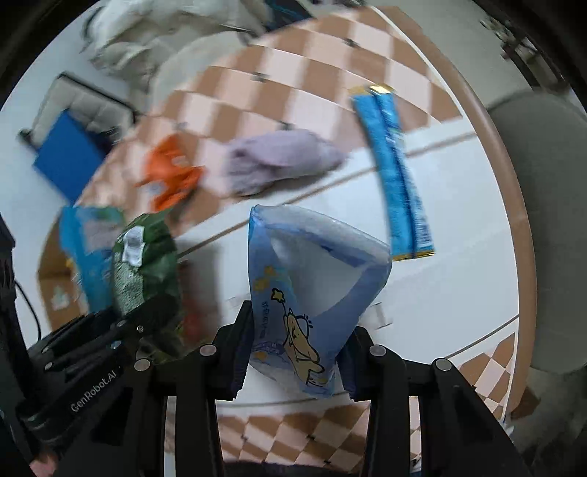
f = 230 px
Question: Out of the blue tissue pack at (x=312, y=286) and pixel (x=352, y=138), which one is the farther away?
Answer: pixel (x=352, y=138)

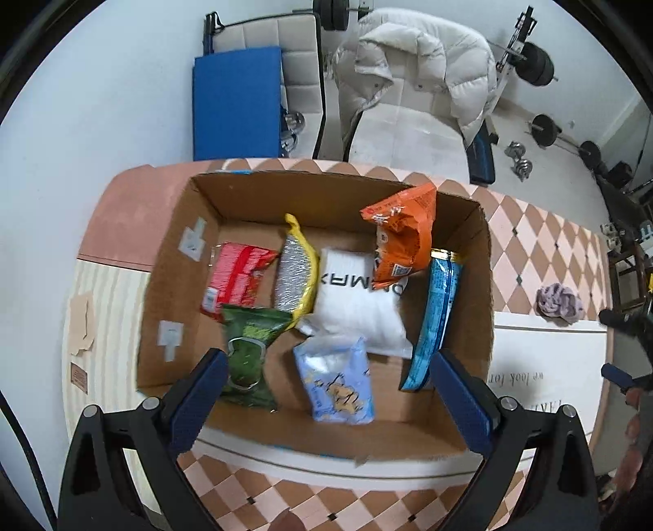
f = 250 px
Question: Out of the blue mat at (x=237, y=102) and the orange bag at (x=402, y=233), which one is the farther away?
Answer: the blue mat

